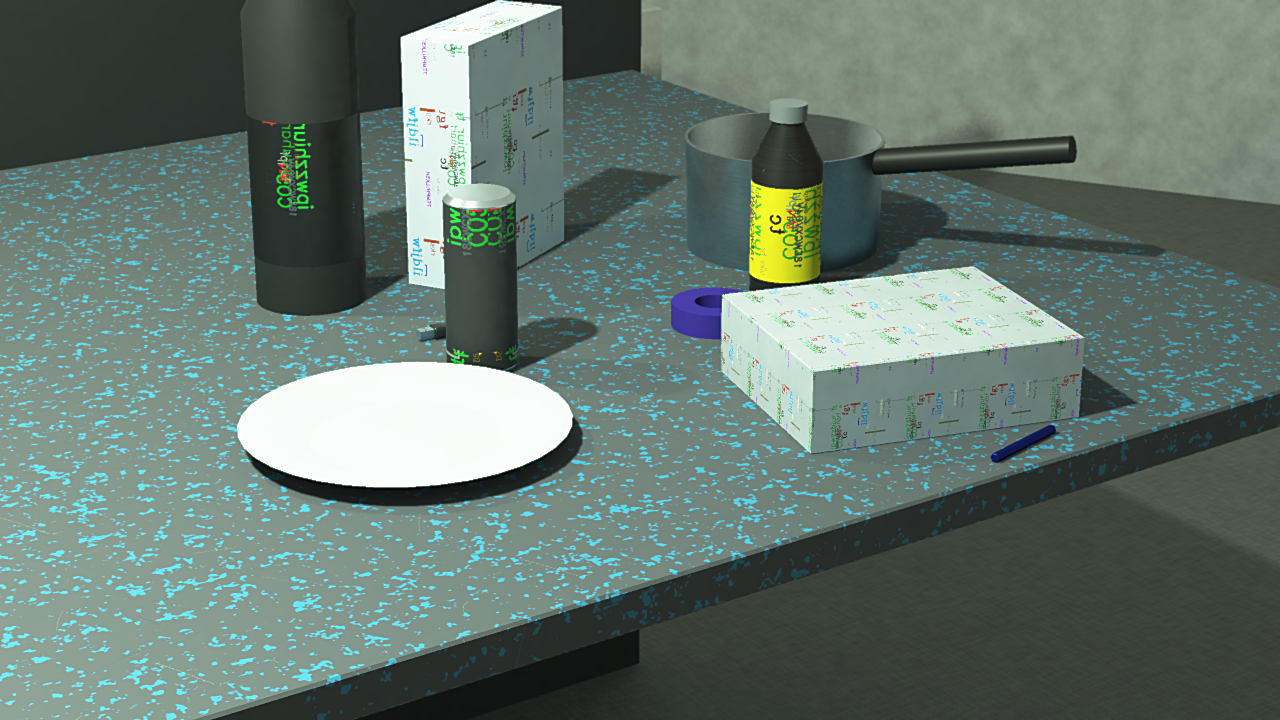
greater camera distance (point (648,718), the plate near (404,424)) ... point (648,718)
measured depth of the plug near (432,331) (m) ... 1.79
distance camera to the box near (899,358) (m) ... 1.58
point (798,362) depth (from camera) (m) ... 1.58
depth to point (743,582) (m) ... 1.44
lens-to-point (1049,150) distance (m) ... 1.88
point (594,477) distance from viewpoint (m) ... 1.54
